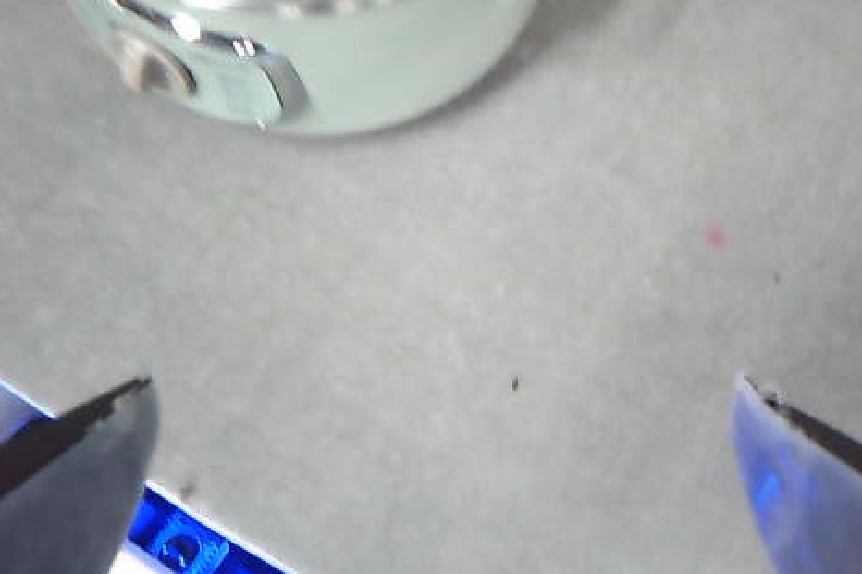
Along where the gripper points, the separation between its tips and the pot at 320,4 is 8.5 inches.
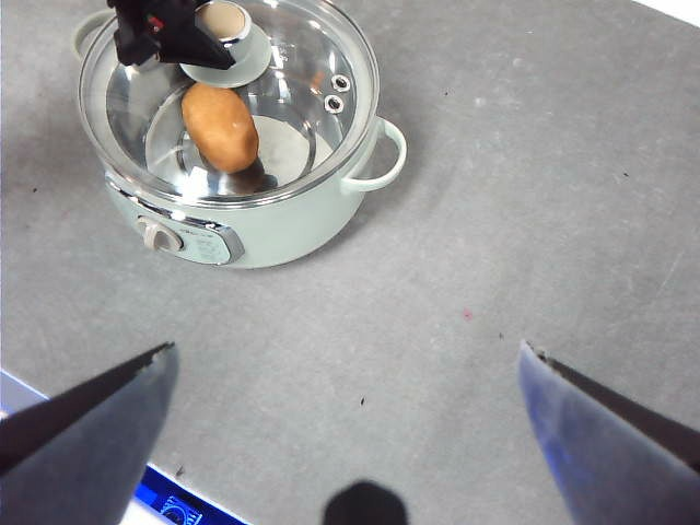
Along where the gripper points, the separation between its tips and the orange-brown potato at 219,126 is 12.7 inches.
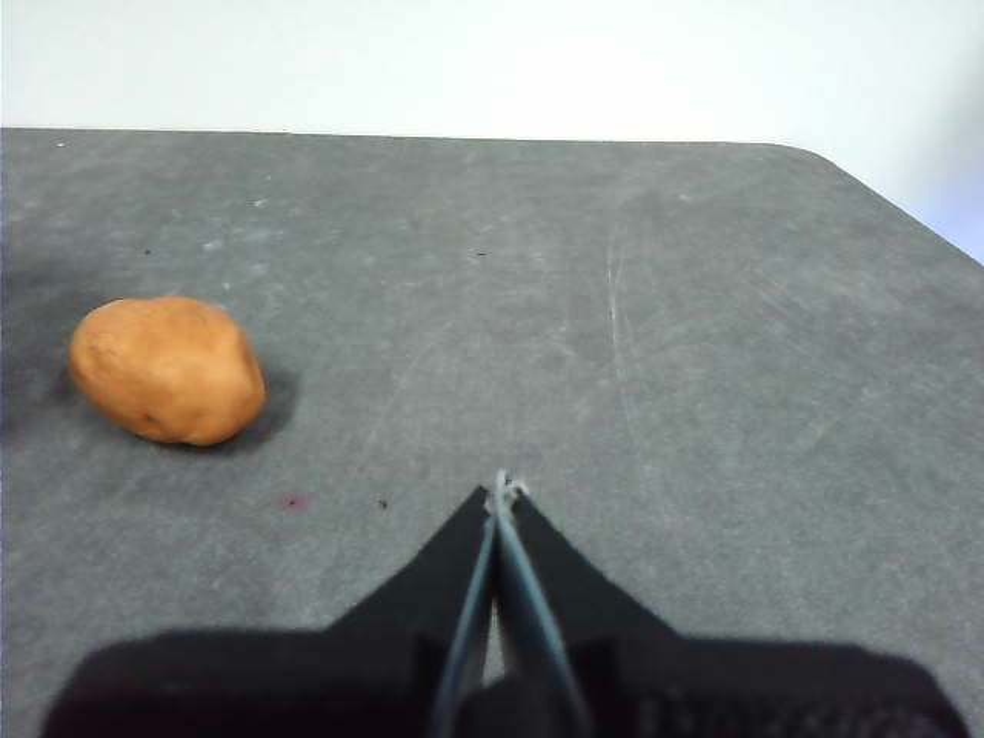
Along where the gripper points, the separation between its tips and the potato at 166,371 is 5.8 inches.
